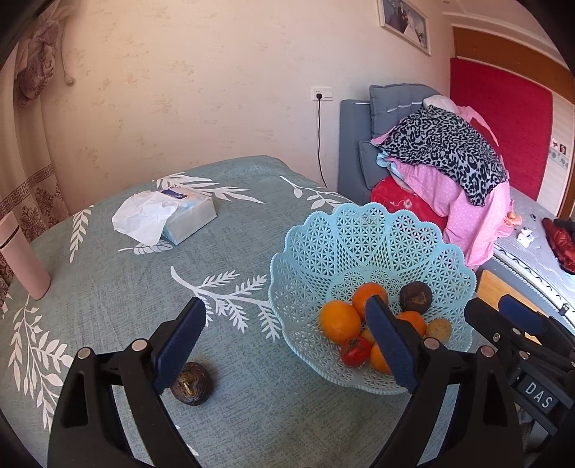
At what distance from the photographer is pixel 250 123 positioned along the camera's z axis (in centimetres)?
104.2

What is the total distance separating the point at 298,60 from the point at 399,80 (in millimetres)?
1158

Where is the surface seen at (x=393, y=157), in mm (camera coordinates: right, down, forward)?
(676, -497, 1195)

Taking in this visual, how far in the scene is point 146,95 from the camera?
2.238 ft

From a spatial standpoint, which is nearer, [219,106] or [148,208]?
[148,208]

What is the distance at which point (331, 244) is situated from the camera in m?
0.263

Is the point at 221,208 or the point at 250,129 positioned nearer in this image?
the point at 221,208

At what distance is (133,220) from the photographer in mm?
284

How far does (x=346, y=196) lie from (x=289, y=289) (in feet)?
4.862

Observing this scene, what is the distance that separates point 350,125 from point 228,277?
4.624ft

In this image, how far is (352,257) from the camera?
0.264 m

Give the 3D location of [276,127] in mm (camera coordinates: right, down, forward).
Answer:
(-45, -617, 1138)

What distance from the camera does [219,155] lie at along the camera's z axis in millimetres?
1042

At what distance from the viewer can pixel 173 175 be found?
460 millimetres

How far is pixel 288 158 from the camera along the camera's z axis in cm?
128.2

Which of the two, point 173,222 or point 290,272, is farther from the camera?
point 173,222

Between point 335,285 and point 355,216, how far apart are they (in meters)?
0.089
